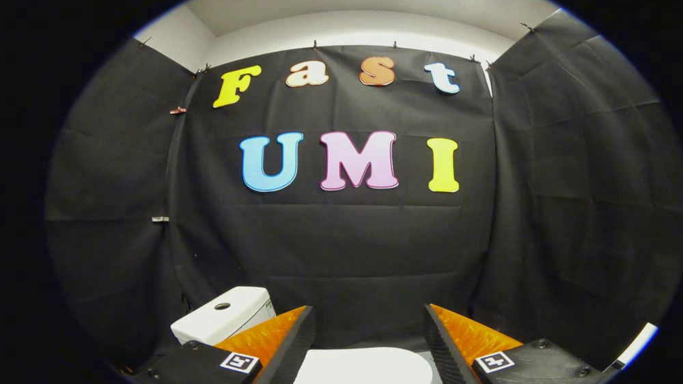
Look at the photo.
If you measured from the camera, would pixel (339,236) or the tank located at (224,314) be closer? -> tank located at (224,314)
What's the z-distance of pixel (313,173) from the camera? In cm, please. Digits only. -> 95.7
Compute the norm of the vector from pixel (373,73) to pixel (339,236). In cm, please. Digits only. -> 105.3
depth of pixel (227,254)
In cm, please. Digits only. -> 91.2
